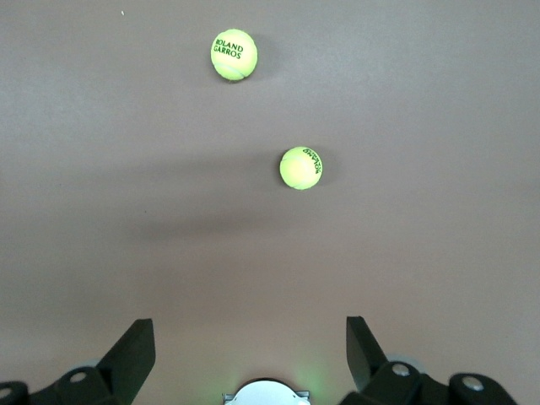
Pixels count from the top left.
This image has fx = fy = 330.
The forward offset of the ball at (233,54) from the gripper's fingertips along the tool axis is 32 cm.
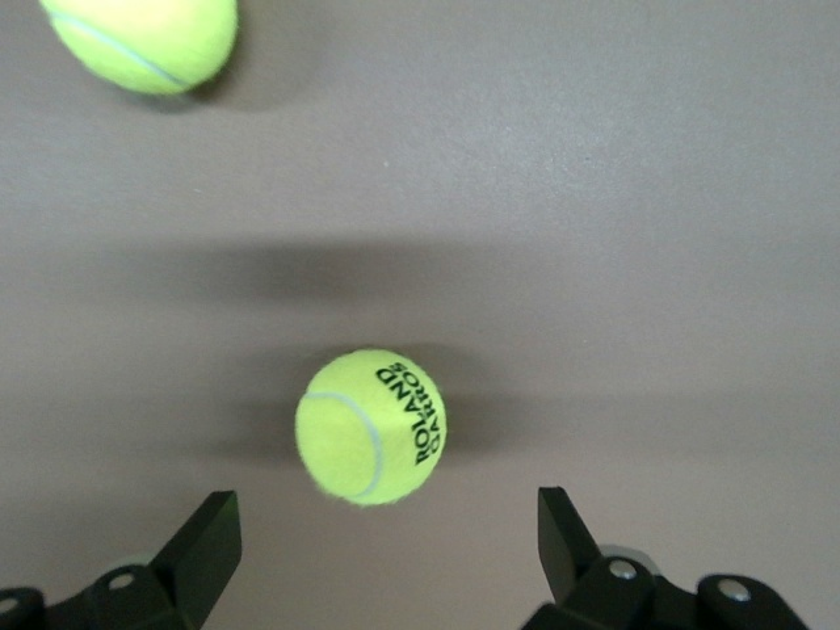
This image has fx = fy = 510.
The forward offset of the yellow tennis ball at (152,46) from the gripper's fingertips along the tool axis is 4 cm.
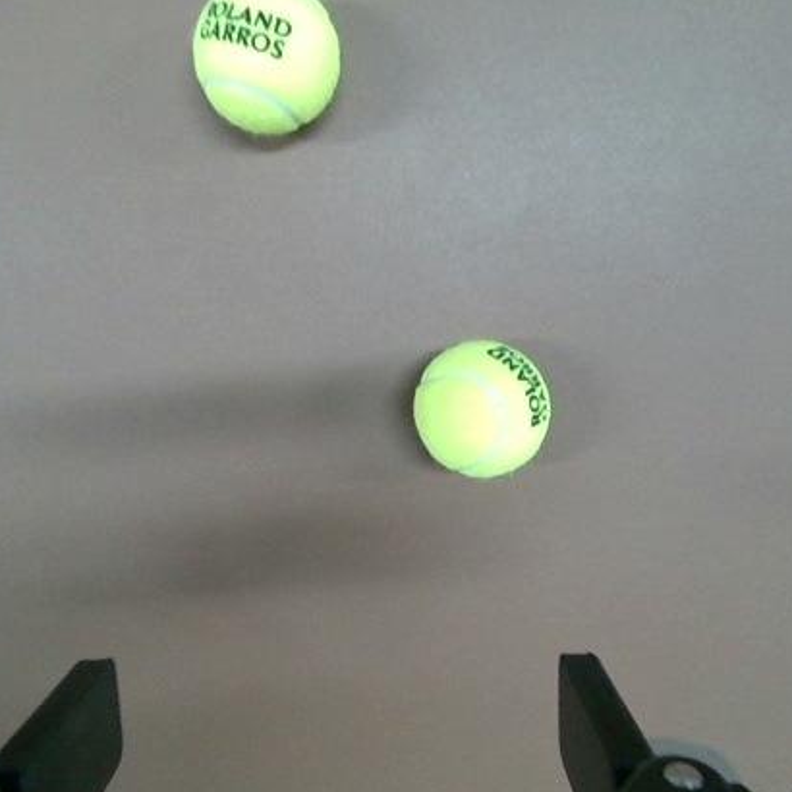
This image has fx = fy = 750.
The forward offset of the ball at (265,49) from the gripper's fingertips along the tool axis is 18 cm.
